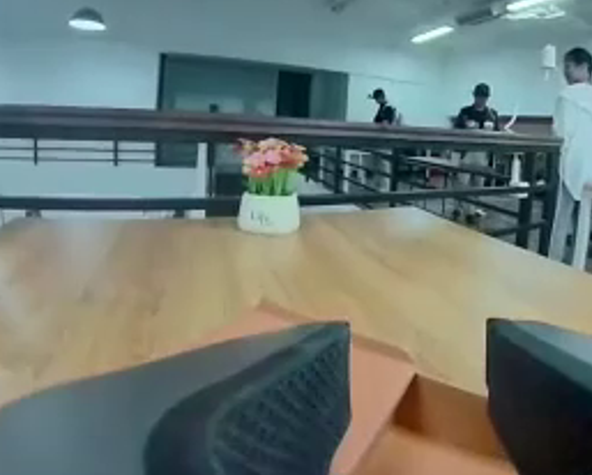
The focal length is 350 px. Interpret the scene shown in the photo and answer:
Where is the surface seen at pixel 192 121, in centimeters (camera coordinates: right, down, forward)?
(-28.0, -28.9, 91.4)

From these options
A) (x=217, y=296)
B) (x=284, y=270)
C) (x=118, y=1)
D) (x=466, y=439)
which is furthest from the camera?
(x=118, y=1)

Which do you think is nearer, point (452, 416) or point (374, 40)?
point (452, 416)

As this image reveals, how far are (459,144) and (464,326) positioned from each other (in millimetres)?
942

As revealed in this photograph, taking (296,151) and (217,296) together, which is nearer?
(217,296)

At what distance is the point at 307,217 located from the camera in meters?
0.90

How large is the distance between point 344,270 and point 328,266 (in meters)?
0.03

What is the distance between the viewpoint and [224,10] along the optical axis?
5.38 m

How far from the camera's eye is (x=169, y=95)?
609.6cm

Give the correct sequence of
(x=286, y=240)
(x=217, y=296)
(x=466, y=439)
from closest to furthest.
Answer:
1. (x=466, y=439)
2. (x=217, y=296)
3. (x=286, y=240)

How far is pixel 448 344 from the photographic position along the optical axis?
38.0cm

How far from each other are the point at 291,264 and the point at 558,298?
441mm

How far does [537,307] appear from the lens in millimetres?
421

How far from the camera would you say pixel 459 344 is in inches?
14.83

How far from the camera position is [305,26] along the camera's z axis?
5.65m

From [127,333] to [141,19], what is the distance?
6.44 metres

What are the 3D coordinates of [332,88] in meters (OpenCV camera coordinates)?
(0.585, -2.804, 6.299)

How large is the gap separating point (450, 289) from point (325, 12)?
6.55 meters

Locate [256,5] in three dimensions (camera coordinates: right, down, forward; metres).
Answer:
(-0.925, -3.882, 5.410)

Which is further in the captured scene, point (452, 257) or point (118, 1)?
point (118, 1)

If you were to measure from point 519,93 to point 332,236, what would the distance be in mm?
6055

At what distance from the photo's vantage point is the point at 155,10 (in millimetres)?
5188

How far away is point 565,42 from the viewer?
3911 mm
